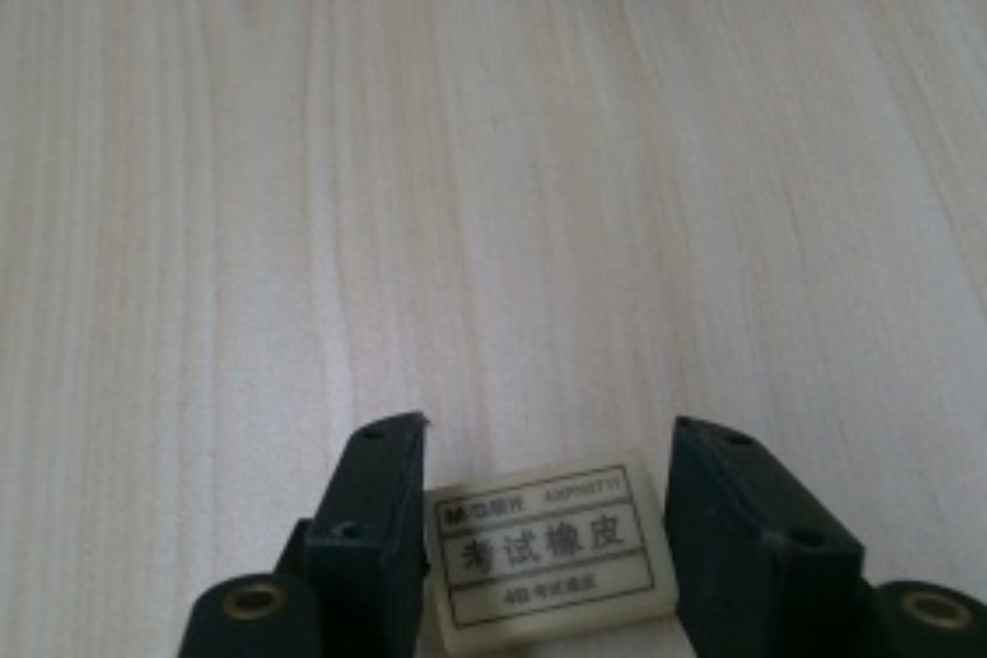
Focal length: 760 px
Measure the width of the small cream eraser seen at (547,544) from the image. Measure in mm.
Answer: 19 millimeters, roughly.
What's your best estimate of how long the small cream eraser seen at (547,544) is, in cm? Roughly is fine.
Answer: Best guess, 3 centimeters.
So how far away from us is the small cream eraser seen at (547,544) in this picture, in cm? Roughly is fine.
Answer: About 9 centimeters from the camera.
